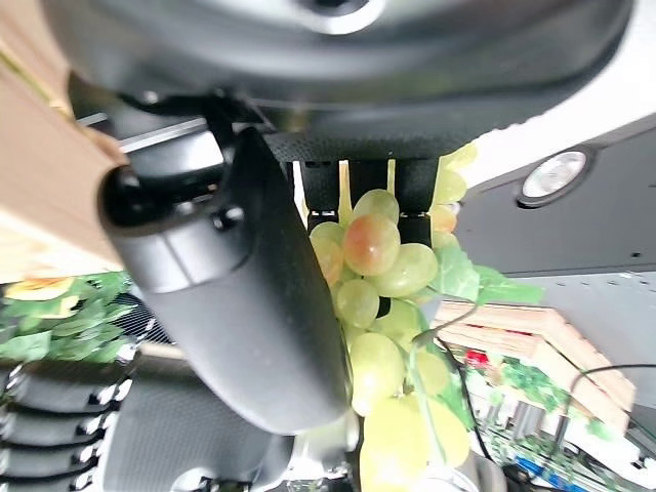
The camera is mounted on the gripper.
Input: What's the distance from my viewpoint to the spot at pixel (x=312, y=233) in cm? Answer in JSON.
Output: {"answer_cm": 12.9}
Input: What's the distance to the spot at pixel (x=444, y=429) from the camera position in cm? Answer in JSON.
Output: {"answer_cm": 11.4}
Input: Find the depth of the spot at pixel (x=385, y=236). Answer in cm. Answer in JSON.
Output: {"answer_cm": 10.3}
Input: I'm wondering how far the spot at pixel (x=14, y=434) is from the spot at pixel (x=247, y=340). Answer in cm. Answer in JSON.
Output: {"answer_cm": 18.2}
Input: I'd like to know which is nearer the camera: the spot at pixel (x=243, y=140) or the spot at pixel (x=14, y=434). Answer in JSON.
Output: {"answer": "spot at pixel (x=243, y=140)"}
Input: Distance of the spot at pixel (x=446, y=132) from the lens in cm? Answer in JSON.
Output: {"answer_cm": 7.0}
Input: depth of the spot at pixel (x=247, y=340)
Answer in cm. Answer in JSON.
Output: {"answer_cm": 6.1}
